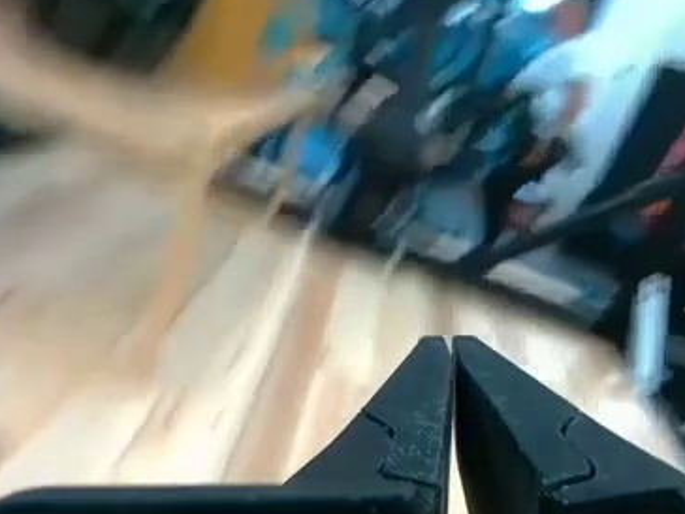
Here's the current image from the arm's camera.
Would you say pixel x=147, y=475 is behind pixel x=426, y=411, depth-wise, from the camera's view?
yes
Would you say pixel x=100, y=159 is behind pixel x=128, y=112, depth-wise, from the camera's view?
yes
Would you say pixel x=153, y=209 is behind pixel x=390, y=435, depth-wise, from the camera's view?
yes
